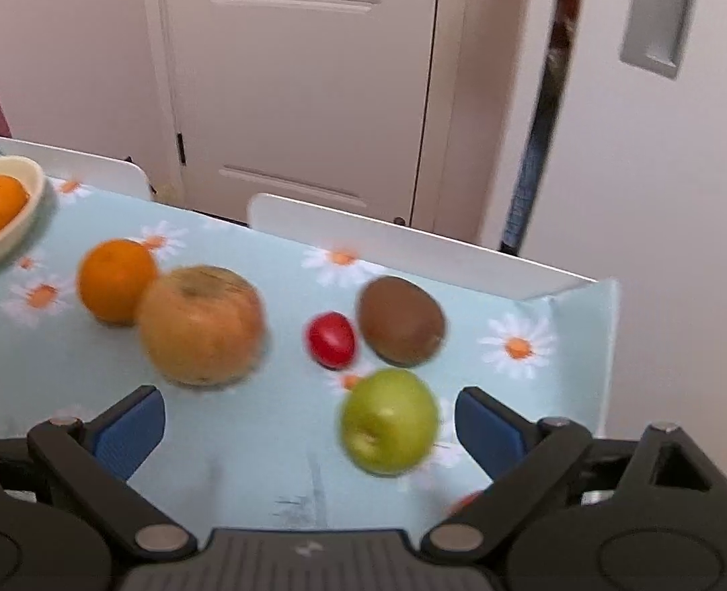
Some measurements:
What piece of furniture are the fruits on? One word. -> Table
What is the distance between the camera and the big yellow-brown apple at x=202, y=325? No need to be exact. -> Approx. 25 cm
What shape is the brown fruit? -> It is a rounded oval, like an egg.
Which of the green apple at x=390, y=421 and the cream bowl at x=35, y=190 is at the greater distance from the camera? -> The cream bowl
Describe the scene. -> Several fruits, including a green apple and an orange one, sit on a light blue cloth with a daisy print. Part of a pale bowl shows at the left edge, and the dark gripper with blue pads is at the bottom. A closed white door is in the background.
